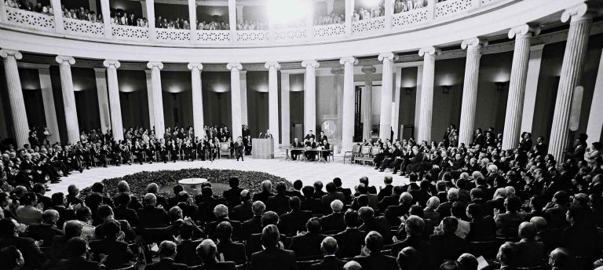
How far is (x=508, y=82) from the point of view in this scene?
16312mm

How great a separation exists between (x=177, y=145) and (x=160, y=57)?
5.49 m

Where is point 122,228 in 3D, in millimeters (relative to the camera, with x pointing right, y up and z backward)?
(-2719, -1416, -4910)

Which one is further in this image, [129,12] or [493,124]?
[129,12]

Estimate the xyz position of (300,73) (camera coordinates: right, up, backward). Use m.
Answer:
(-0.08, 4.40, -23.05)

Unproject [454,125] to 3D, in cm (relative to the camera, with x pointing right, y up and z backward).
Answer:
(822, 53, -1736)

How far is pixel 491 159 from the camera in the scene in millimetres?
11117

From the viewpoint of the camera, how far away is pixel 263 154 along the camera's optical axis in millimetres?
18672

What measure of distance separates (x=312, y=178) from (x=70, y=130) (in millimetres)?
13728

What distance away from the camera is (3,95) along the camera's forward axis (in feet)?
58.2

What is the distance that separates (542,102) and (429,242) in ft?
47.6

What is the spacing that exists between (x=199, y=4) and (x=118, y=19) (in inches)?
201

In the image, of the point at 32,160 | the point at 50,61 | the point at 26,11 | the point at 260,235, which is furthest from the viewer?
the point at 50,61

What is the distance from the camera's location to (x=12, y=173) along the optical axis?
34.4ft

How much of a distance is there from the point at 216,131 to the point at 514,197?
687 inches

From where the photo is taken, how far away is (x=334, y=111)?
22859mm

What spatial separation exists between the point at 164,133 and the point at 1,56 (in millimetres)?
8031

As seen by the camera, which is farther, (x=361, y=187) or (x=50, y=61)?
(x=50, y=61)

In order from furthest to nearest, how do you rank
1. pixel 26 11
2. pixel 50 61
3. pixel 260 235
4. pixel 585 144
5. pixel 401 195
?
pixel 50 61 → pixel 26 11 → pixel 585 144 → pixel 401 195 → pixel 260 235

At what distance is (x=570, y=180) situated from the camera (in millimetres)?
7293

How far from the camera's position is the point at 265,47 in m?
19.5

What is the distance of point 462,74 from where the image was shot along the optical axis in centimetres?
1812

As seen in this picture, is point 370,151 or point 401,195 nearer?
point 401,195
